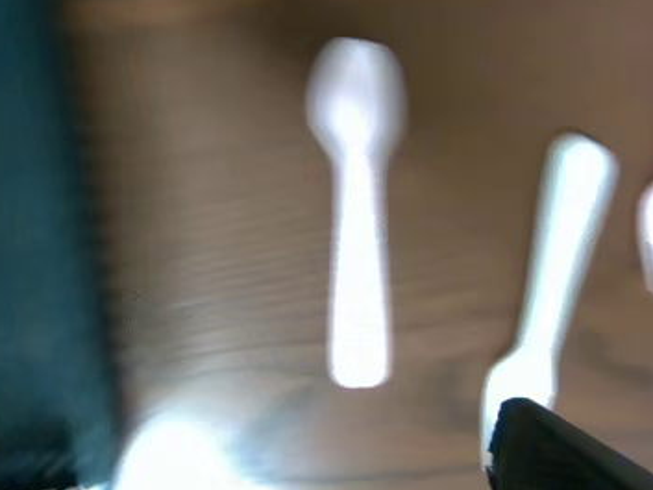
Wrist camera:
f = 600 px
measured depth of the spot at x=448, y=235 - 0.299 meters
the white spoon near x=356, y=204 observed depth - 0.292 meters
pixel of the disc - No disc in view
